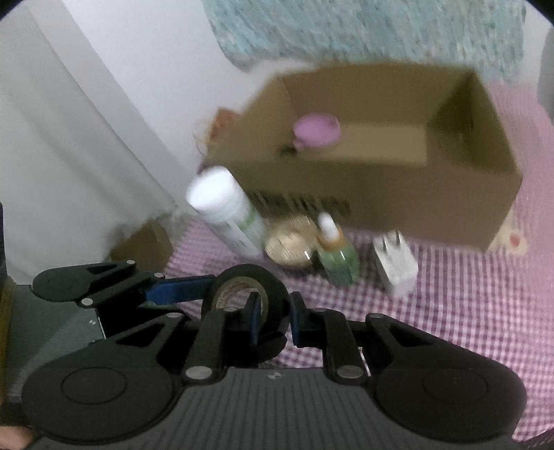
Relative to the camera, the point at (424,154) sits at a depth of 29.8cm.
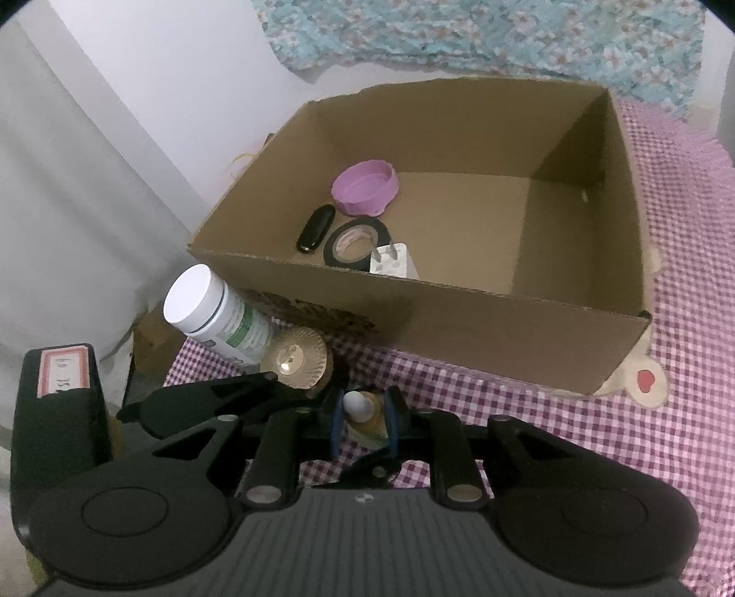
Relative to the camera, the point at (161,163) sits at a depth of 70.7cm.
